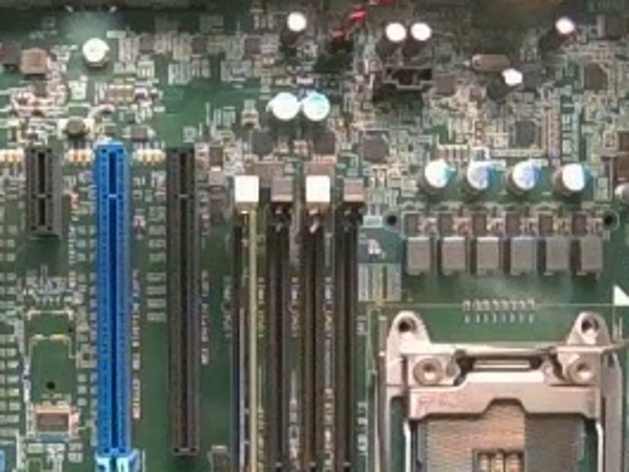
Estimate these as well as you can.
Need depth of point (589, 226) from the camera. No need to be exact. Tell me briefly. Close to 30 centimetres.
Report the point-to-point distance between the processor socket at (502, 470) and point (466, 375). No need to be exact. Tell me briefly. Straight line: 3 centimetres.
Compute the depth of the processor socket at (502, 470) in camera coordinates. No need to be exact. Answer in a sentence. It's 29 centimetres away.
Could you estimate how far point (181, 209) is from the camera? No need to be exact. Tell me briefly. 28 centimetres or so.
